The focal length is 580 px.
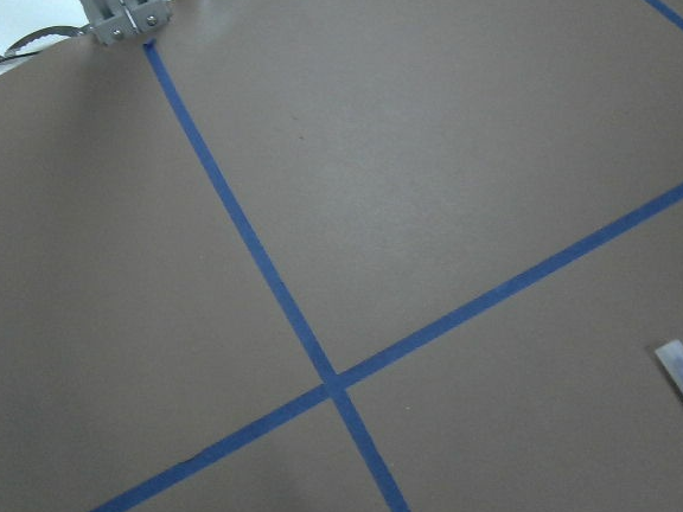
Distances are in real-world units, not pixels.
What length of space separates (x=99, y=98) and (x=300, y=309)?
0.915ft

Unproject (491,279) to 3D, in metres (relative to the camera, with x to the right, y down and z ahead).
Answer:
(0.098, 0.015, 0.373)

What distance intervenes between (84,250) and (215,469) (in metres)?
0.20

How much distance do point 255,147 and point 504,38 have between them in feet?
0.73

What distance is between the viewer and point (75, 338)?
1.335 ft

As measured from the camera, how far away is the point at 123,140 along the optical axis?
0.49 metres

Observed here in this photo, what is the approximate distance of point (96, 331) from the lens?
0.41 metres

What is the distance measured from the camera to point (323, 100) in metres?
0.47

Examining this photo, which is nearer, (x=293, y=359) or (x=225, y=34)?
(x=293, y=359)

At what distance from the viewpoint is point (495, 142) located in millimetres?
424

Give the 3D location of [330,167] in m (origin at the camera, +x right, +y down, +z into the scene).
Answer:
(-0.008, -0.066, 0.438)

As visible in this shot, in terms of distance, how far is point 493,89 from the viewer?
0.45 m

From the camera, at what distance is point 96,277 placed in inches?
16.83

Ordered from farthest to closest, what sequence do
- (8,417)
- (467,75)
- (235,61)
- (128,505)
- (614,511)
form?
(235,61), (467,75), (8,417), (128,505), (614,511)

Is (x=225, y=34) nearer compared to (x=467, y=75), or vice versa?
(x=467, y=75)

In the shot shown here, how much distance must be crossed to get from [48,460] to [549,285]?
0.33 m

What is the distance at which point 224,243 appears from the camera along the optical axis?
423mm

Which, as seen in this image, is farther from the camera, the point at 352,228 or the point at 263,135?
the point at 263,135

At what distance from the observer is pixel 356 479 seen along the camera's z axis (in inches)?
12.95

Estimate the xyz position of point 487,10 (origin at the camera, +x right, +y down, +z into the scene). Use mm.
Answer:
(126, -212, 491)

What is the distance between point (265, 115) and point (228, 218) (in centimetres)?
9.8

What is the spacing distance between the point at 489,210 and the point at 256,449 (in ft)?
0.71

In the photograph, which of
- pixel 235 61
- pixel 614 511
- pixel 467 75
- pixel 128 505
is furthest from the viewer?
pixel 235 61
